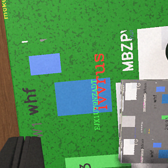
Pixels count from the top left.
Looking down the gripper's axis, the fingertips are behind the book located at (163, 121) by 16 centimetres.
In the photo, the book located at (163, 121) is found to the right of the gripper.
